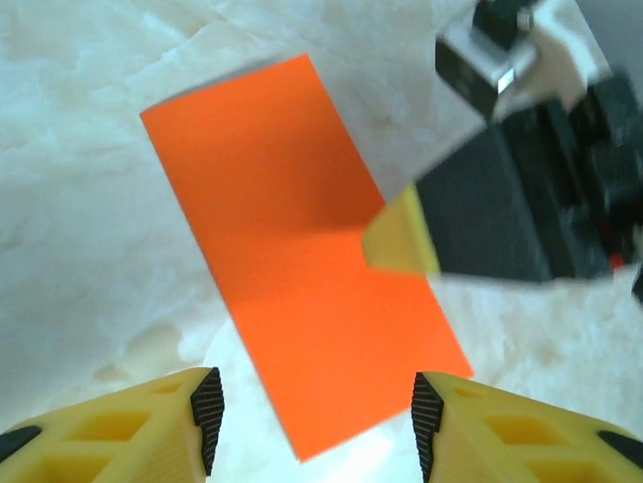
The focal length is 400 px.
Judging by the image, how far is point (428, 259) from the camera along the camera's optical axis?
0.458 ft

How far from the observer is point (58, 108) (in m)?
0.191

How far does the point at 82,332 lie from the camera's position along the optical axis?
0.172 meters

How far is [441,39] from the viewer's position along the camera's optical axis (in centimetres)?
18.2

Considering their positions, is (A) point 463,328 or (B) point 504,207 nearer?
(B) point 504,207

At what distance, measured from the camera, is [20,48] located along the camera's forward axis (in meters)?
0.191

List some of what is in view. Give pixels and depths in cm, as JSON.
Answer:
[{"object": "paper", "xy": [301, 292], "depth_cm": 20.4}]

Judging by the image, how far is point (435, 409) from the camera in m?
0.081

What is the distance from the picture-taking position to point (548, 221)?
0.430ft

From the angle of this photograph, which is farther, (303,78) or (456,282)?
(456,282)

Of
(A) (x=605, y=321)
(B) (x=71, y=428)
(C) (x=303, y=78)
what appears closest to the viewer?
(B) (x=71, y=428)

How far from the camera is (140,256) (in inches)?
7.49

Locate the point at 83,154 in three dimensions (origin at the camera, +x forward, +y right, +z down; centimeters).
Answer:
(19.1, -11.3, -4.4)

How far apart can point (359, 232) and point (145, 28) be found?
168 mm

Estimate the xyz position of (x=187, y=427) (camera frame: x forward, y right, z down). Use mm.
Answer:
(74, -24, 35)

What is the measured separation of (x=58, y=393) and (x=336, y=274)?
0.443ft

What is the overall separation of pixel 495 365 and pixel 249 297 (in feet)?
0.597

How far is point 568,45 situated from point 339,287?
14.3 centimetres
